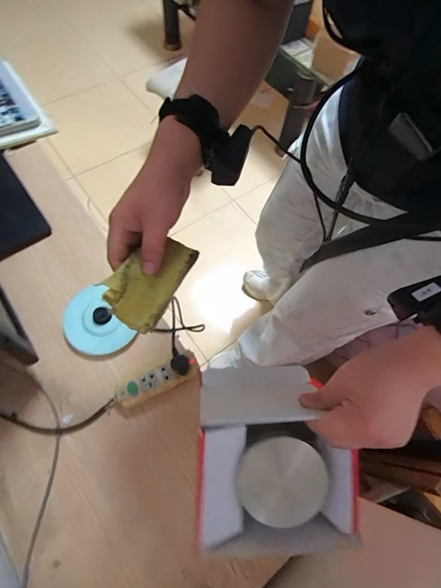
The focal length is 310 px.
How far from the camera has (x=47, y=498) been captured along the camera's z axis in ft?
1.694

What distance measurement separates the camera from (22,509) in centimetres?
50.6

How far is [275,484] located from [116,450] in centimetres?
34.6

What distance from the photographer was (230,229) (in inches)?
55.71

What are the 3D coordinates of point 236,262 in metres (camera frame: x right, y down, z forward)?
(0.074, -0.146, 1.421)

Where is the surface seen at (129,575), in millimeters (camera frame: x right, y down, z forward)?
(-140, 434, 479)

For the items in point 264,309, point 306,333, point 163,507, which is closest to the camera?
point 163,507

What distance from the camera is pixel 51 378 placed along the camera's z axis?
594 millimetres

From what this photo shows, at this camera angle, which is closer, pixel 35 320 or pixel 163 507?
pixel 163 507

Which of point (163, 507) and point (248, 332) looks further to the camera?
point (248, 332)

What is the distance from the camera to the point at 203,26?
33.1 cm

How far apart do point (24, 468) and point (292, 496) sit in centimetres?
46.9

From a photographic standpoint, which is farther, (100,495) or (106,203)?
(106,203)

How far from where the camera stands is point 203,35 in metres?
0.334

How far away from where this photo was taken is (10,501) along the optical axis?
1.675ft

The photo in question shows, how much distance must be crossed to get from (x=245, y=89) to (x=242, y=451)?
1.339 feet

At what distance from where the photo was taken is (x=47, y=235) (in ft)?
2.411

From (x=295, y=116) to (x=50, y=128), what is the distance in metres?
1.016

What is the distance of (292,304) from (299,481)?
0.364m

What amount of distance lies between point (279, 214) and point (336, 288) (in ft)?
0.867

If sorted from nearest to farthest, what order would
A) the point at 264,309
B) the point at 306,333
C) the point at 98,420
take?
the point at 98,420, the point at 306,333, the point at 264,309

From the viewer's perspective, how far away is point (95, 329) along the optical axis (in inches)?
24.28

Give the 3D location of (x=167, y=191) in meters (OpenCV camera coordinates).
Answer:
(-0.053, -0.102, 0.307)
